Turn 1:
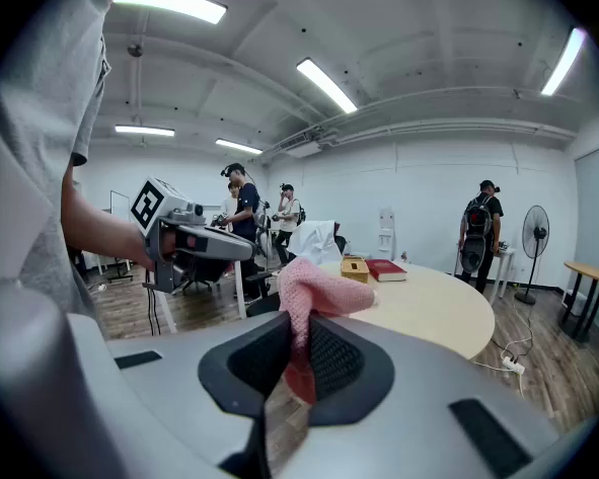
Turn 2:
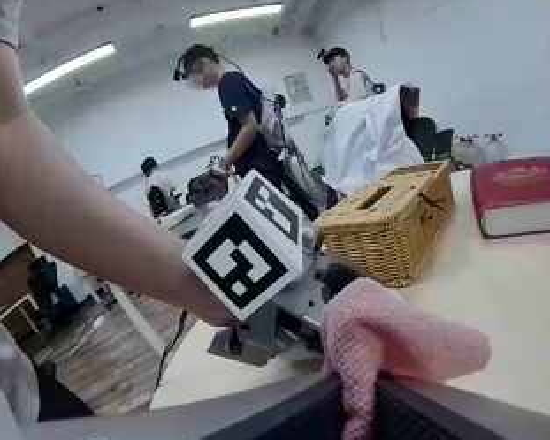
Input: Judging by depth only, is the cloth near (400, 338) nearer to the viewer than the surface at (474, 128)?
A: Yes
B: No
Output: A
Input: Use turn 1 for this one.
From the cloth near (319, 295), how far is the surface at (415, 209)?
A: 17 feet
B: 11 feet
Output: B
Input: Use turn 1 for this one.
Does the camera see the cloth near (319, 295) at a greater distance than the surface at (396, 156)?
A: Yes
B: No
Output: B
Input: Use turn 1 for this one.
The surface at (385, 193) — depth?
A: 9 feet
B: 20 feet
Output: A
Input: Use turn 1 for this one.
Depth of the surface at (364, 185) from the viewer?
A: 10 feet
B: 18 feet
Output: A
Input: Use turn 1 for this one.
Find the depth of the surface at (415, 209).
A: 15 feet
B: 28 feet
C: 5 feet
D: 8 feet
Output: D
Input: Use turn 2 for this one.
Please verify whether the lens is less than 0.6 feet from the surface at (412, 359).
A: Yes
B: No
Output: A
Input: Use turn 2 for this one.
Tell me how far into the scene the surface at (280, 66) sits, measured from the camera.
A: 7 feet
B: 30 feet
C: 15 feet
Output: C
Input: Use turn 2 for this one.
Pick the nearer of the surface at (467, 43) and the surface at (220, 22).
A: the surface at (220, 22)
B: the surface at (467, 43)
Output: B
